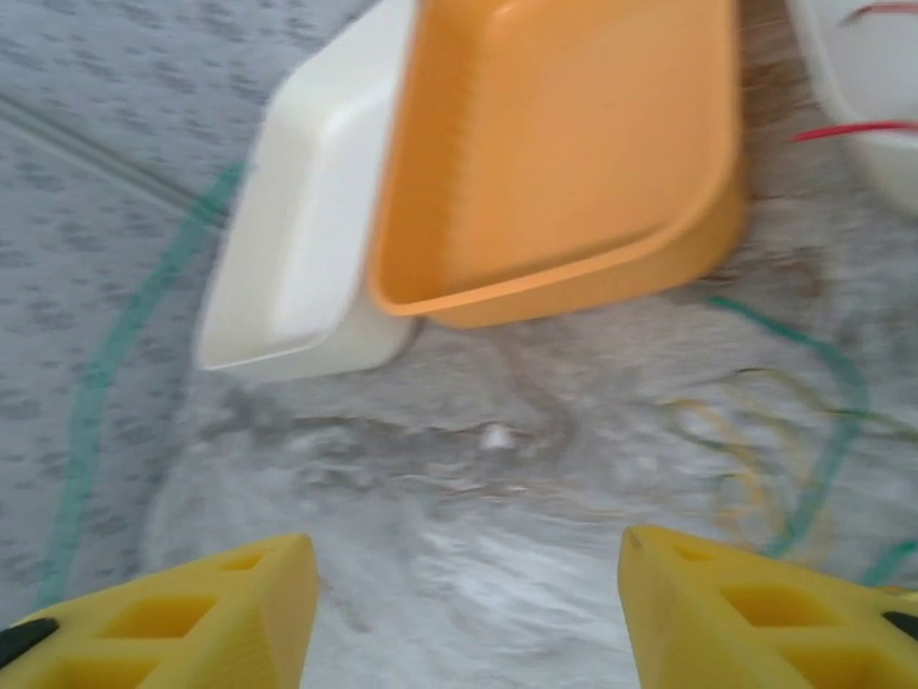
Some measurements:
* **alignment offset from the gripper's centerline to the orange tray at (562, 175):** 7.3 cm right and 1.1 cm up
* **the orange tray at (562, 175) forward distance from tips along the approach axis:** 34.2 cm
